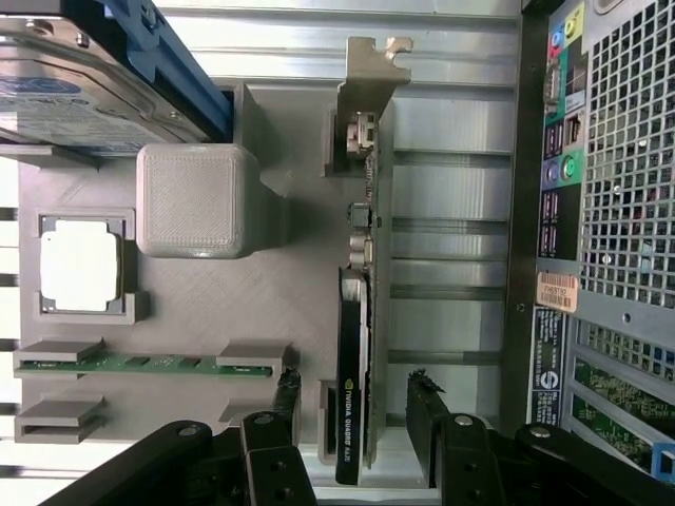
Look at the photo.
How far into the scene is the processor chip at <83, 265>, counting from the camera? 227 mm
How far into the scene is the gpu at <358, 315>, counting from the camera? 168 mm
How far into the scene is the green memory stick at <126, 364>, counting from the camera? 228 mm
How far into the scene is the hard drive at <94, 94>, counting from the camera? 135 mm
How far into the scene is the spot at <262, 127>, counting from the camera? 239 mm
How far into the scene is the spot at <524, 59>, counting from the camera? 225 mm
